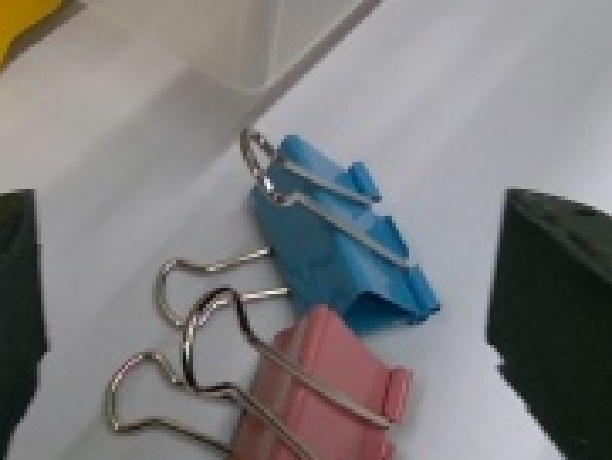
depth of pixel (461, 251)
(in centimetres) 17.4
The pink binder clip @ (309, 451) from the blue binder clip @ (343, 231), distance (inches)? 1.8
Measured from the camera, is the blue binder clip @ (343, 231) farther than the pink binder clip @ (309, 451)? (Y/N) Y
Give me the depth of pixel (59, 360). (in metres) 0.146
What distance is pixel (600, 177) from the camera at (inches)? 7.6
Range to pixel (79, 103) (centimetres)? 18.9
